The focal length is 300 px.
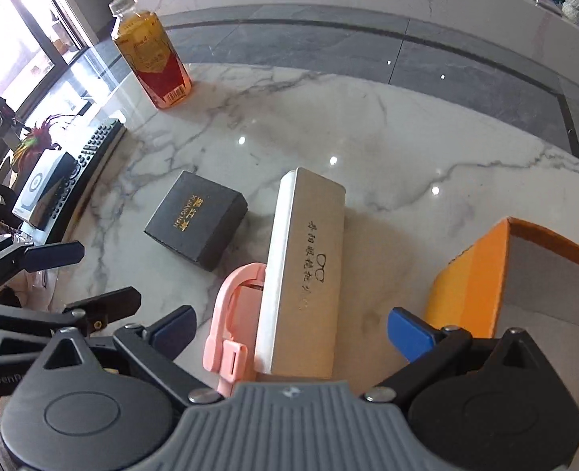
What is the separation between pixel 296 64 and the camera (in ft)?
3.265

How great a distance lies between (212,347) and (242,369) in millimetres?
39

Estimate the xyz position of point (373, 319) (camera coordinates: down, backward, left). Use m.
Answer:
(0.068, -0.231, -0.068)

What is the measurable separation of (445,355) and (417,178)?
0.783 ft

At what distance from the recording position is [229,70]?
39.5 centimetres

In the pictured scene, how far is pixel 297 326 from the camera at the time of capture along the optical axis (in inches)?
7.59

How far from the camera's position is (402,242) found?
0.252 metres

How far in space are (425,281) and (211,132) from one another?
0.289m

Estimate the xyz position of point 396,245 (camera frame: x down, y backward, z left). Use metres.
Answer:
(0.008, -0.252, -0.094)

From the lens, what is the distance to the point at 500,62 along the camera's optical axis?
0.881m

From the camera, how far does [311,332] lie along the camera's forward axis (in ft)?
0.644

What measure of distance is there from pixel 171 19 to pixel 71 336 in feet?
6.826

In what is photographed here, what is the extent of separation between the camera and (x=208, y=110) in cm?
36.1

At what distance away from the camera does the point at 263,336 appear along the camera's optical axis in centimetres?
19.3

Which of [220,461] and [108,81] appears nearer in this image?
[220,461]

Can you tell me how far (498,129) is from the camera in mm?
285

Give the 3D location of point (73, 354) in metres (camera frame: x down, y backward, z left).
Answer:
(0.035, -0.066, 0.064)

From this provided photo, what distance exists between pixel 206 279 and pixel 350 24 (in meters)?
1.322

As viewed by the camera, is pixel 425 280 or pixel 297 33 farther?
pixel 297 33

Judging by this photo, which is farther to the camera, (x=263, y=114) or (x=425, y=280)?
(x=263, y=114)

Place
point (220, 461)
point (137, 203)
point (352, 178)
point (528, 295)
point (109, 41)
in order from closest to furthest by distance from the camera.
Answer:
point (220, 461), point (528, 295), point (352, 178), point (137, 203), point (109, 41)

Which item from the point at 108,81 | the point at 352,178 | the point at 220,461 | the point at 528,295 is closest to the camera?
the point at 220,461

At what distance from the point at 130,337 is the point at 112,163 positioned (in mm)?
369
